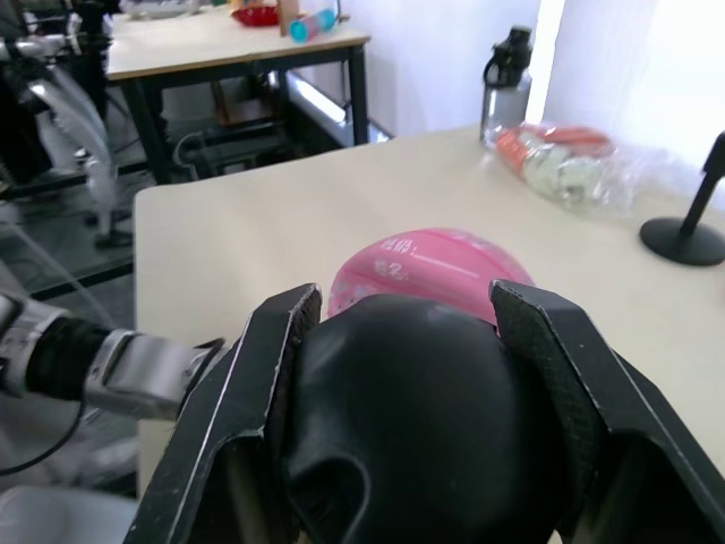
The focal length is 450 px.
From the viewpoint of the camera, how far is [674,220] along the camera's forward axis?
0.594 meters

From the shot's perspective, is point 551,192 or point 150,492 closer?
point 150,492

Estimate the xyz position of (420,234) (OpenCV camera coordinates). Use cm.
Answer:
(4.6, -2.7, 35.7)

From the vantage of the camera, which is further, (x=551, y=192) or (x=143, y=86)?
(x=143, y=86)

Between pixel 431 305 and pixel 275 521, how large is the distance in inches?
1.67

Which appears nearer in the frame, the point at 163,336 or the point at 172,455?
the point at 172,455

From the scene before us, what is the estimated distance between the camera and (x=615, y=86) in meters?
0.757

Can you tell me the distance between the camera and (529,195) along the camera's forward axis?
2.240 ft

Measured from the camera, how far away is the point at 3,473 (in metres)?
0.402

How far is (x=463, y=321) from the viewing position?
7.6cm

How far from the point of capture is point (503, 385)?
0.065m

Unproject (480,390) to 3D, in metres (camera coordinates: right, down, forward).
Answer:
(0.017, 0.018, 0.064)

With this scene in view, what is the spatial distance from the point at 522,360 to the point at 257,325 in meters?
0.045

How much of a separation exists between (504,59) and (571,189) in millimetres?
265

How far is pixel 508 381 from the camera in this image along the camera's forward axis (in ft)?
0.217

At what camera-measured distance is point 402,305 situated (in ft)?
0.260

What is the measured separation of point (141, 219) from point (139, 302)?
21.0 cm
